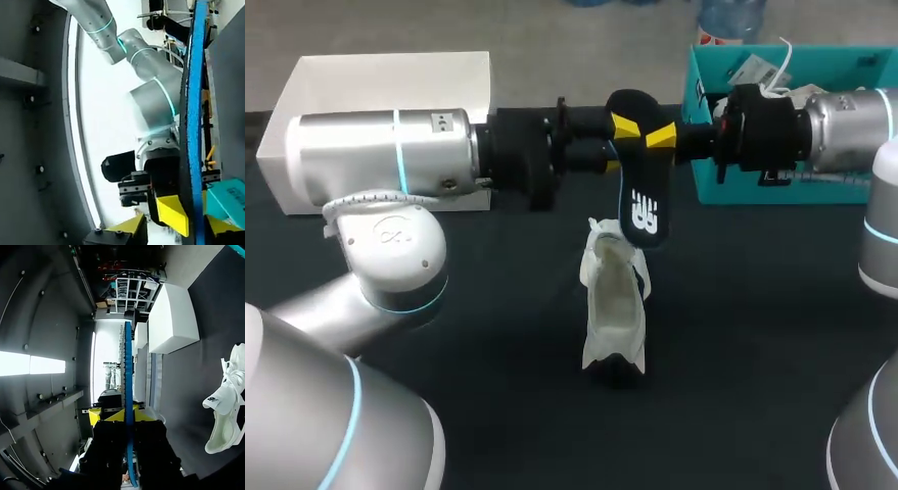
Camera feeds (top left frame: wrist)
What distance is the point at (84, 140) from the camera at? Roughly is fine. It's roughly 11 feet from the lens.
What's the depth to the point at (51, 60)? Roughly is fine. Approximately 10 feet.
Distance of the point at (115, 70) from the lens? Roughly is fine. Somewhere near 11 feet.
